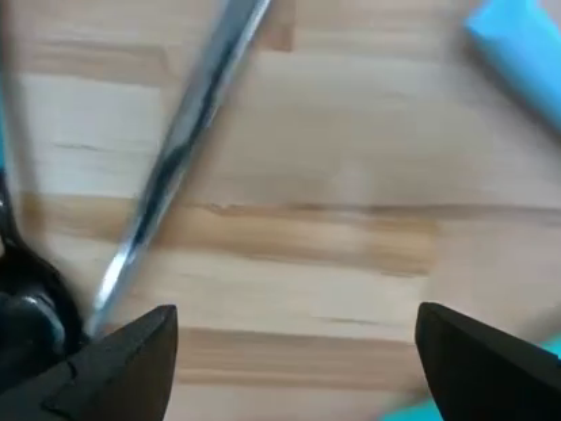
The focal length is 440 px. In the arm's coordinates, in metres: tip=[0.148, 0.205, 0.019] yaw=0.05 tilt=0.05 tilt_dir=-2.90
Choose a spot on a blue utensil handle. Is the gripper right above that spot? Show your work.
Blue utensil handle: at (530, 53)
Spot straight below the gripper: (295, 269)
Offset right in the image ~ 0.055 m
Offset up in the image ~ 0.062 m
Image right, in the arm's axes = (cos(yaw), sin(yaw)) = (cos(0.05), sin(0.05)) = (0.999, 0.050)
Image up, in the arm's axes = (-sin(yaw), cos(yaw)) = (-0.050, 0.999)
Move = offset right * image right + offset up * image up = 0.055 * (0.999, 0.050) + 0.062 * (-0.050, 0.999) = (0.052, 0.065) m
Target = tip + move = (0.148, 0.205) + (0.052, 0.065) = (0.200, 0.270) m
Distance to move = sqrt(0.052**2 + 0.065**2) = 0.083 m
Lined up (within 0.02 m)? 0.083 >= 0.02, so no
